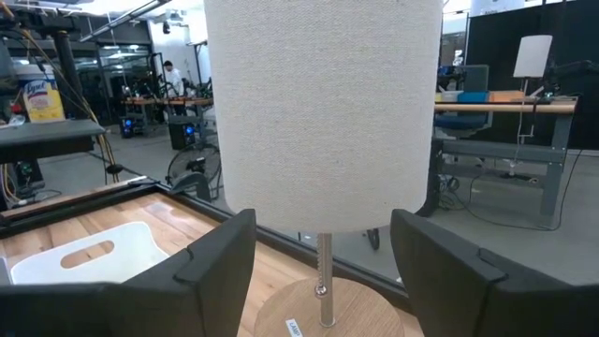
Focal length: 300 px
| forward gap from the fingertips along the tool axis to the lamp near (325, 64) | 8.6 cm. |
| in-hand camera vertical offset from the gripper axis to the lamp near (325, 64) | Up: 5.2 cm. |
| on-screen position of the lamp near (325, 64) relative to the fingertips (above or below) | Above. |
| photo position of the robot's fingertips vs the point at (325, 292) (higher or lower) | Higher. |
